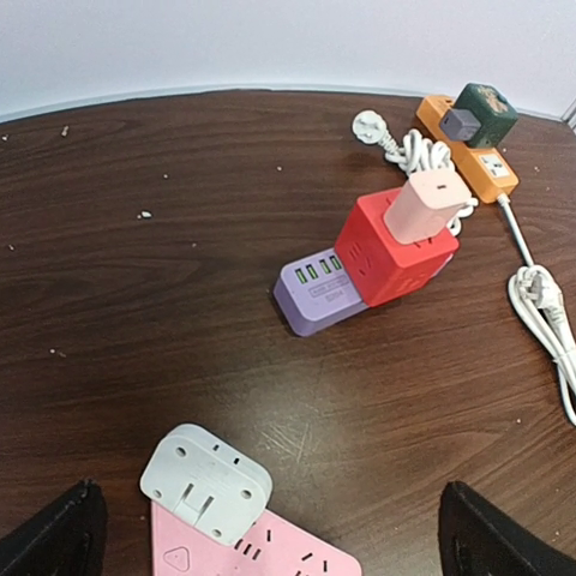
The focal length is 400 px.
### Without any mirroring error, which side of the gripper does the red cube at (387, 269) show up on in the camera image, left or right?
A) left
B) right
B) right

### Sliding the white adapter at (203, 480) toward the red cube at (387, 269)? Push it right or left, as the camera sees it?
A) right
B) left
A) right

### To keep a tool well away from the white adapter, on which side of the purple power strip should it wait, left or right in the image?
A) right
B) left
A) right

### When painting this scene from back to front, would the purple power strip be painted after the white adapter?
A) yes
B) no
B) no

### With image rows numbered from the top starting at zero, is the row number of the red cube at (387, 269) smaller than that of the white adapter?
A) yes
B) no
A) yes

### Moving your eyes upward from the bottom of the picture, which do you hit first: the white adapter or the red cube at (387, 269)?
A) the red cube
B) the white adapter
B) the white adapter

